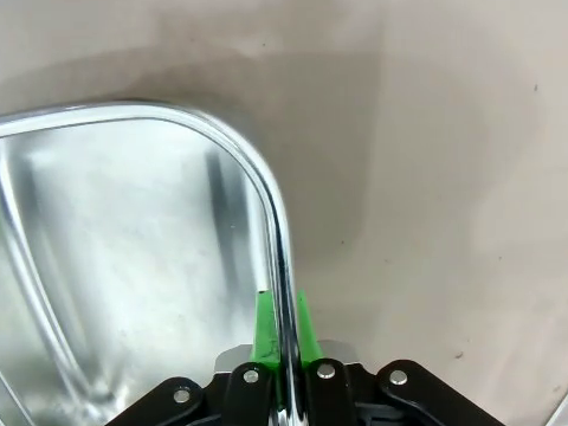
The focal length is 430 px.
Of the surface at 404,71 and the surface at 567,262, the one nearer the lens is the surface at 404,71.
In terms of distance to the camera, between the surface at 206,343 and the surface at 502,63 the larger belongs to the surface at 206,343.
Looking through the camera, the surface at 117,241 is about 15.6cm away.
